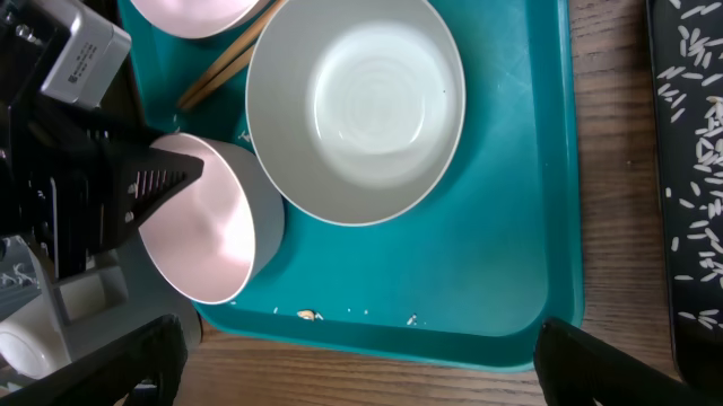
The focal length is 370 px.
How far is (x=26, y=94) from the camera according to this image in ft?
0.529

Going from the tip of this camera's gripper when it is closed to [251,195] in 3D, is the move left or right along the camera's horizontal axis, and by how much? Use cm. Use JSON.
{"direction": "left", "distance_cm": 6.8}

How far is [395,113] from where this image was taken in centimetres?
21.2

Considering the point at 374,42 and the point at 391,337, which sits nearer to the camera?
the point at 374,42

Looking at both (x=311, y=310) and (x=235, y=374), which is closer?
(x=311, y=310)

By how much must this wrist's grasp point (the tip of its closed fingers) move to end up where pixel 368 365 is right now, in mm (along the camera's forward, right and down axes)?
(173, 8, 86)

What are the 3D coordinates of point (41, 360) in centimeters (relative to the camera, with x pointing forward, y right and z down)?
(26.9, -23.4, 11.8)

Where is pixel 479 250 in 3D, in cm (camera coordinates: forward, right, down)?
(21.0, 7.0, 2.9)

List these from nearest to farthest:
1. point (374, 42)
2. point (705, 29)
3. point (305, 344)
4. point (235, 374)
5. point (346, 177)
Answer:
1. point (705, 29)
2. point (374, 42)
3. point (346, 177)
4. point (305, 344)
5. point (235, 374)

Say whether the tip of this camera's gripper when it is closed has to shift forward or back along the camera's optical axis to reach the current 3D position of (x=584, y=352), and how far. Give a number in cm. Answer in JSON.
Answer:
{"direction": "back", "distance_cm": 2.0}

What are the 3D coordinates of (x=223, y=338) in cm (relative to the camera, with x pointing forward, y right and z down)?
(33.8, -12.5, 12.8)

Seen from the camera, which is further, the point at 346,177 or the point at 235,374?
the point at 235,374

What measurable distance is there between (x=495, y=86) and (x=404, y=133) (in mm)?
54

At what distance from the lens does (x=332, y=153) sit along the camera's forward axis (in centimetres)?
23.3

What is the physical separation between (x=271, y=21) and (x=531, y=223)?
0.171 metres

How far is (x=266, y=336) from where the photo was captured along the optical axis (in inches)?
11.22

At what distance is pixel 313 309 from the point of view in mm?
277

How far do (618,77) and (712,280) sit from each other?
10.1 centimetres

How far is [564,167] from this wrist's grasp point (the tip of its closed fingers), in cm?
13.4

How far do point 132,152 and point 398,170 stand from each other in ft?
0.483

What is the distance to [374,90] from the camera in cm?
21.4

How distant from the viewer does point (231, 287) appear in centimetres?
25.9

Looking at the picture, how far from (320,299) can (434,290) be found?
8.9cm

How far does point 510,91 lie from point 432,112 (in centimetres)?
4.1

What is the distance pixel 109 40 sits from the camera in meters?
0.174

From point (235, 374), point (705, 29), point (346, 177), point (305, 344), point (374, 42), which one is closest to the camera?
point (705, 29)

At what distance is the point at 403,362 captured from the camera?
9.98 inches
